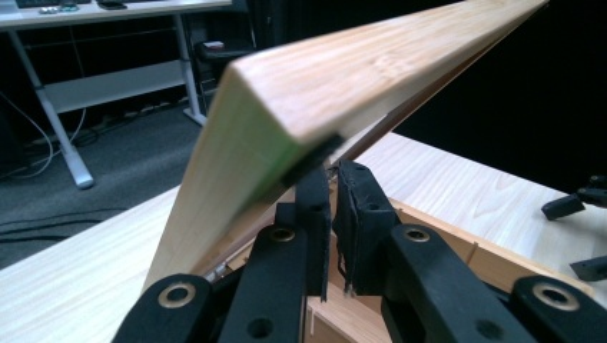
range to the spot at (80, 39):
149.7 cm
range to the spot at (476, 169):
48.6 cm
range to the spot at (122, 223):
38.7 cm
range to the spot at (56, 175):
154.9 cm
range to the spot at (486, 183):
45.5 cm
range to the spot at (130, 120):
207.5 cm
